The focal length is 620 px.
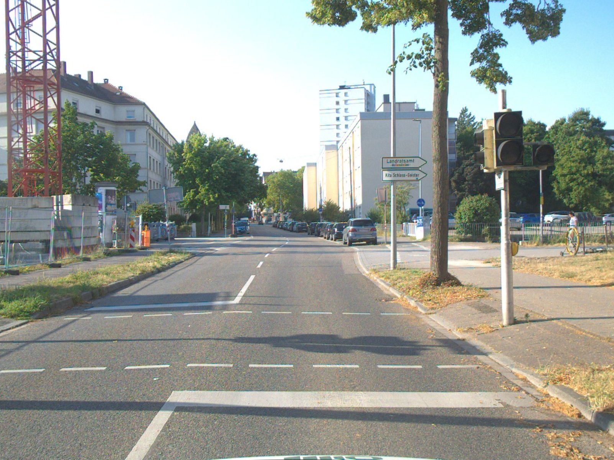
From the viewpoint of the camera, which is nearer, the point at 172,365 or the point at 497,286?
the point at 172,365

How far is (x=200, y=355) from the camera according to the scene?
286 inches

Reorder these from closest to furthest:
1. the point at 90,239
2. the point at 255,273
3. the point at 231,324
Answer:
the point at 231,324
the point at 255,273
the point at 90,239

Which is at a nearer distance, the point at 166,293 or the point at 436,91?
the point at 436,91

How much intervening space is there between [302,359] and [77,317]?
5475 mm

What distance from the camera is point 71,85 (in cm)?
7373

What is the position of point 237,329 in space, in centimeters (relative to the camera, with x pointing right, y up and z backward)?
(-101, -138, -900)

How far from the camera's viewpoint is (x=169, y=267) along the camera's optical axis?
2281cm

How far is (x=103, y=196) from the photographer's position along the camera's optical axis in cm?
4096

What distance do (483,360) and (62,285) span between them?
11098mm

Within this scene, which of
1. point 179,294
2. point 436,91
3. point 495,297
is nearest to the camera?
point 495,297

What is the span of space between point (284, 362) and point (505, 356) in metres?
2.60

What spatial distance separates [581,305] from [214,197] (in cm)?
5844

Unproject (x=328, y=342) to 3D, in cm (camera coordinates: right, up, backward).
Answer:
(29, -141, -813)

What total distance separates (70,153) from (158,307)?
3229cm

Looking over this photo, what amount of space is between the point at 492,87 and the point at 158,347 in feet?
31.7

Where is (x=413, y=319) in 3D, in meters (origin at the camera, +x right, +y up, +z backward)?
(1.73, -1.39, -10.10)

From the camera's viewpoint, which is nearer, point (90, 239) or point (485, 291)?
point (485, 291)

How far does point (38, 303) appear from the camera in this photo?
11.4 meters

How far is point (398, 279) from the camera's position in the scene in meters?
15.4

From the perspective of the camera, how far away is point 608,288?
39.1 ft

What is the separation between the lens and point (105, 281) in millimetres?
15790

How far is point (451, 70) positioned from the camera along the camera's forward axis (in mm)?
12848
